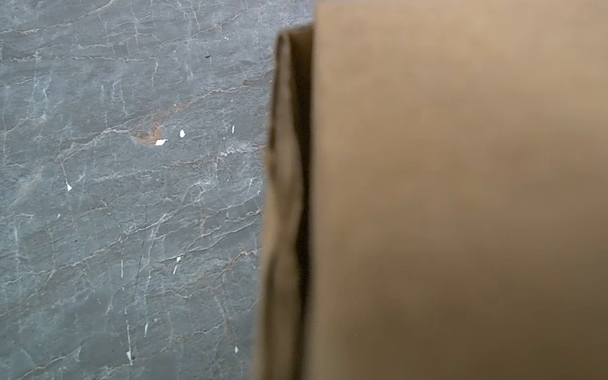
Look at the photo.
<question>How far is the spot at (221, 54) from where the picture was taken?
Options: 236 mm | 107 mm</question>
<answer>236 mm</answer>
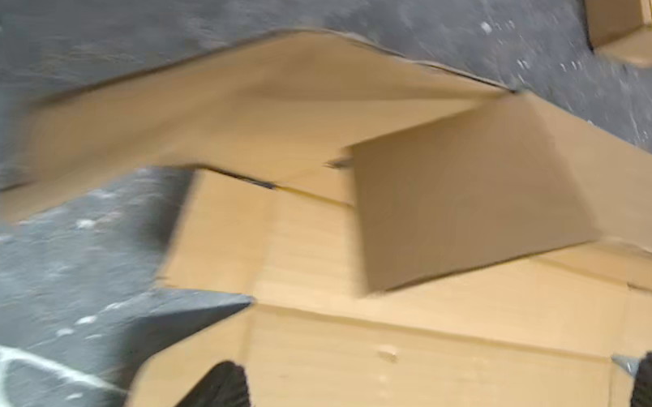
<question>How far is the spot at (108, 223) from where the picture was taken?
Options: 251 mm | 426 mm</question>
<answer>251 mm</answer>
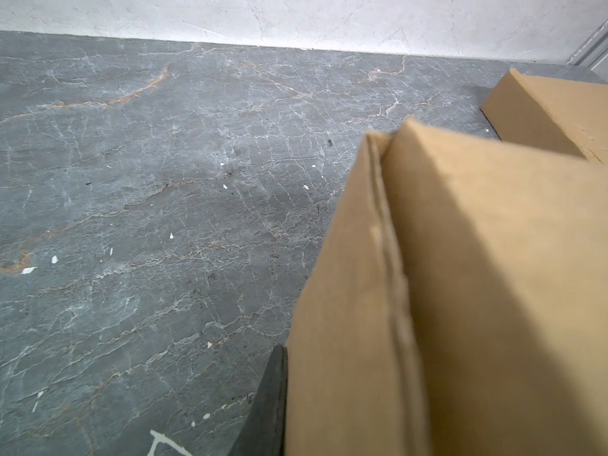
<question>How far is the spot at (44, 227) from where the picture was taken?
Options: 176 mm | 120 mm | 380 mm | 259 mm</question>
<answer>176 mm</answer>
